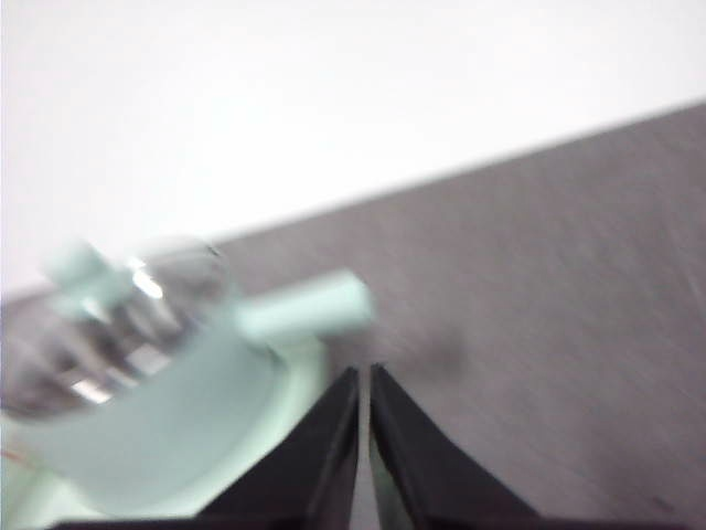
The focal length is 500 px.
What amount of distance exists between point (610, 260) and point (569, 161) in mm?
235

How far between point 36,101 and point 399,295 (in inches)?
25.25

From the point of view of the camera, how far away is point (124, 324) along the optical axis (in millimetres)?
317

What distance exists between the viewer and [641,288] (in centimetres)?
38.8

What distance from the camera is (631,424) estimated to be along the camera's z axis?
11.55 inches

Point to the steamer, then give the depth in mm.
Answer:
[143, 426], 273 mm

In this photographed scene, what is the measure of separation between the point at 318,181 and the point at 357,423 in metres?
0.68

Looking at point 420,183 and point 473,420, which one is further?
point 420,183

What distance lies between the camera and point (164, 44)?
69.0cm

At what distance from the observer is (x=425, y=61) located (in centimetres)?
67.2

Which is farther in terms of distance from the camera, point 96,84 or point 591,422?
point 96,84

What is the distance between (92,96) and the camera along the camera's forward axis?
735 mm

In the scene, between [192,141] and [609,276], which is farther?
[192,141]

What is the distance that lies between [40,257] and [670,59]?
1030 millimetres

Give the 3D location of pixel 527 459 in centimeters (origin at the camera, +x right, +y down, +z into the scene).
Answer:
(9.8, 11.6, 29.5)

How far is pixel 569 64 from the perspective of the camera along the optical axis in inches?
25.85

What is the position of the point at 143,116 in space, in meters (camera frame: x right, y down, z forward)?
(-0.324, -0.219, 0.744)

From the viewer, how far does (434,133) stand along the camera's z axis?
2.354 feet
